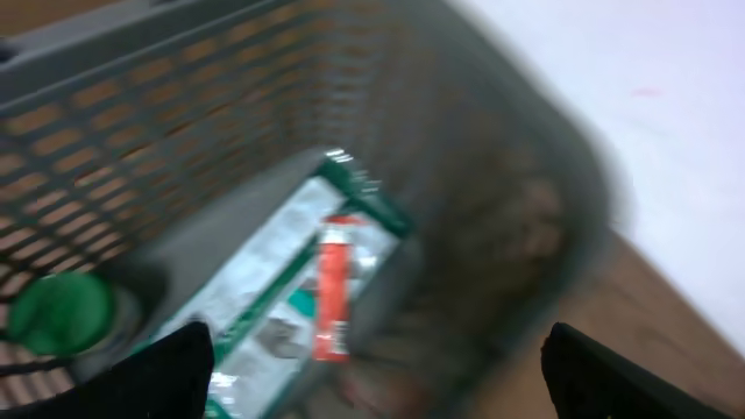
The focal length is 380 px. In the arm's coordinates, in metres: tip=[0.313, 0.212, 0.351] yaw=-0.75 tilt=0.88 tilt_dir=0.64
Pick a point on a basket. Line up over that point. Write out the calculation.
Basket: pixel (140, 105)
Where the gripper would land: (306, 363)
Gap right in the picture ≈ -0.136 m
Gap up in the picture ≈ 0.162 m
Picture right, in the arm's axes = (cos(yaw), sin(yaw)) = (cos(-0.75), sin(-0.75)) = (0.732, -0.682)
Picture up, in the arm's axes = (-sin(yaw), cos(yaw)) = (0.682, 0.732)
Move = gap right × picture right + gap up × picture up = -0.136 × (0.732, -0.682) + 0.162 × (0.682, 0.732) = (0.011, 0.211) m
Goal = tip + move = (0.313, 0.212) + (0.011, 0.211) = (0.324, 0.423) m
Distance to move = √(0.011² + 0.211²) = 0.211 m
Already lined up (within 0.02 m)? 0.211 ≥ 0.02, so no
